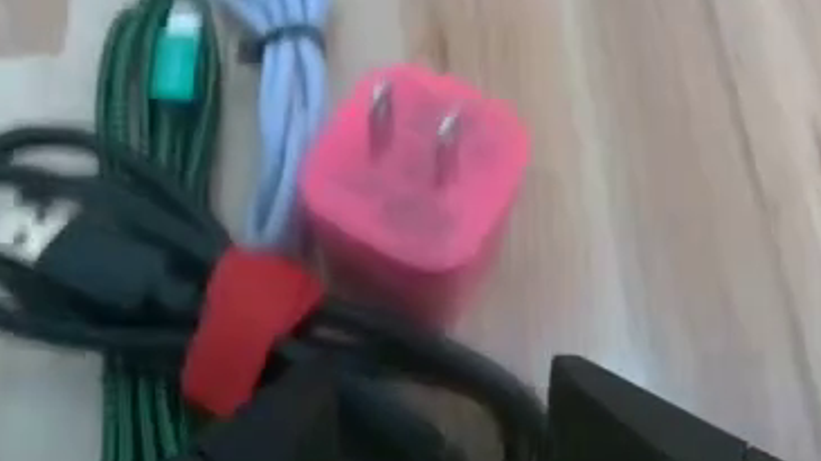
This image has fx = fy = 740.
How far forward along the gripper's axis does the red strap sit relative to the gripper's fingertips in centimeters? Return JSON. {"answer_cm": 2.1}
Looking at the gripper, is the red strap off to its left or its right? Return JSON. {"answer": "left"}
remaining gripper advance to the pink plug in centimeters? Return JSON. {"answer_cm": 2.9}
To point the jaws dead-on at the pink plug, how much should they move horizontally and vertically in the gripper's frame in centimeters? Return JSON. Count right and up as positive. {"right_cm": -0.4, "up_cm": 2.6}
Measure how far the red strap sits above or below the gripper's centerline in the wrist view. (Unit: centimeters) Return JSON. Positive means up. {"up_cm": 0.4}
